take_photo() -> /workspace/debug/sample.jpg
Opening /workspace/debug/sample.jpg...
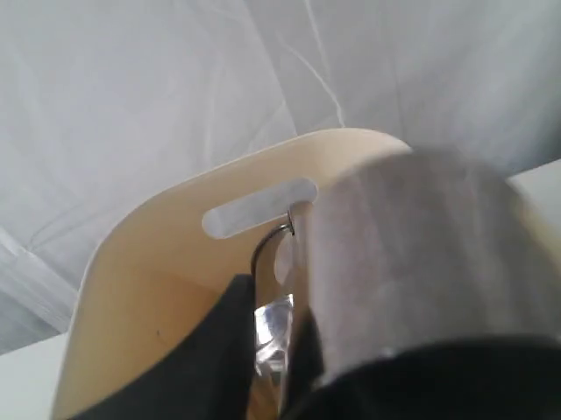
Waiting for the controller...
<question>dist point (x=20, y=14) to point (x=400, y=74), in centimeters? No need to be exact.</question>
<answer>29 centimetres</answer>
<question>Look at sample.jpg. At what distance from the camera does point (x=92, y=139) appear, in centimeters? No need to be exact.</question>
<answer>36 centimetres</answer>
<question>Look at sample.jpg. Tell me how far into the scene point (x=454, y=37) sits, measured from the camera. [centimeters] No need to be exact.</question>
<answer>36 centimetres</answer>
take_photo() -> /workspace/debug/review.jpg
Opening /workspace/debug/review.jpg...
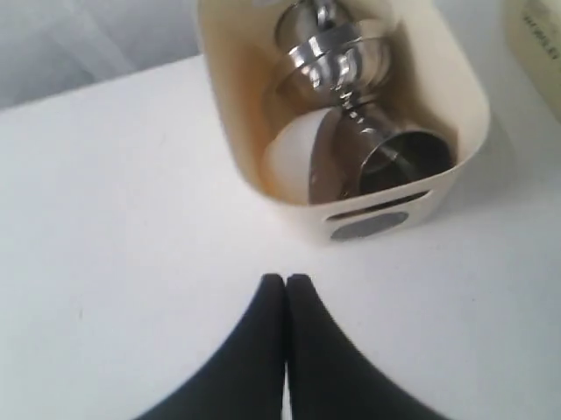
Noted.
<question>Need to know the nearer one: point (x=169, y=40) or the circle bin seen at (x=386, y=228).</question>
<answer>the circle bin seen at (x=386, y=228)</answer>
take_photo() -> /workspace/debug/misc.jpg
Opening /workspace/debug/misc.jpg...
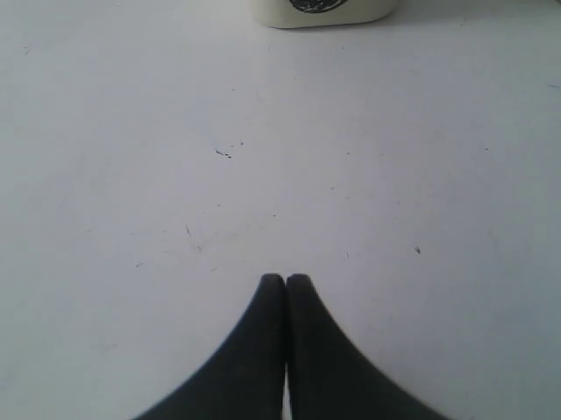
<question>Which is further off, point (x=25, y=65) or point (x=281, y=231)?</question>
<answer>point (x=25, y=65)</answer>
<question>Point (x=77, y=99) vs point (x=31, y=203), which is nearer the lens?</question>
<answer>point (x=31, y=203)</answer>
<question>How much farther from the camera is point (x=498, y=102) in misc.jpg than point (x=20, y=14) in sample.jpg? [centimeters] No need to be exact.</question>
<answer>6 centimetres</answer>
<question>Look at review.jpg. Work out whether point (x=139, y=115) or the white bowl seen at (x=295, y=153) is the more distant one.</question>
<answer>point (x=139, y=115)</answer>
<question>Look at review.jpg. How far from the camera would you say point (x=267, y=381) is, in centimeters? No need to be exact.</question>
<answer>7 centimetres</answer>
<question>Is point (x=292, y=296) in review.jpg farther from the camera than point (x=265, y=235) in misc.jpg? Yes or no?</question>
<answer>no</answer>
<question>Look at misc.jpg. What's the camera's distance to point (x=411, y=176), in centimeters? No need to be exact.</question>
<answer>30 centimetres</answer>
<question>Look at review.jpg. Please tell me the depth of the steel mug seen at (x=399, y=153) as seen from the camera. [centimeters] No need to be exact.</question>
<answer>35 centimetres</answer>
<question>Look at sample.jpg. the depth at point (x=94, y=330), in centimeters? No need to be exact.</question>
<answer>20 centimetres</answer>
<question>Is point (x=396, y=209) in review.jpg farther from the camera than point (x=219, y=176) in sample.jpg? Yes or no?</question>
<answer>yes</answer>
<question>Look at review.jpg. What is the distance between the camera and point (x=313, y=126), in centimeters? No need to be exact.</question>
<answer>34 centimetres</answer>
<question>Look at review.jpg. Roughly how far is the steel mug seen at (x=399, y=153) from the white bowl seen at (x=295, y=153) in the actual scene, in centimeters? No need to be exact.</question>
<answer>9 centimetres</answer>
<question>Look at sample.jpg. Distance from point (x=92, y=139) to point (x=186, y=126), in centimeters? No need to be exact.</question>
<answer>8 centimetres</answer>
